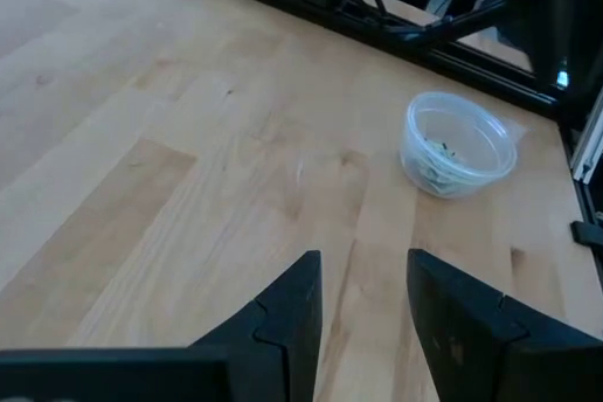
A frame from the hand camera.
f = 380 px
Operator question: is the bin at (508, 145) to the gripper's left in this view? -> No
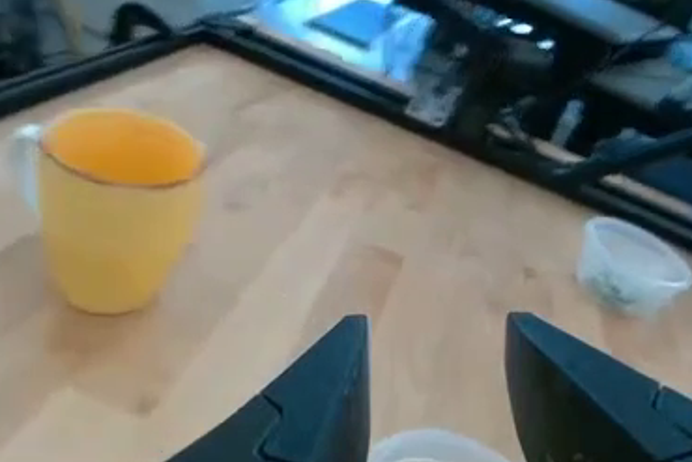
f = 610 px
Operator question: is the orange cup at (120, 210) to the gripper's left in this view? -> Yes
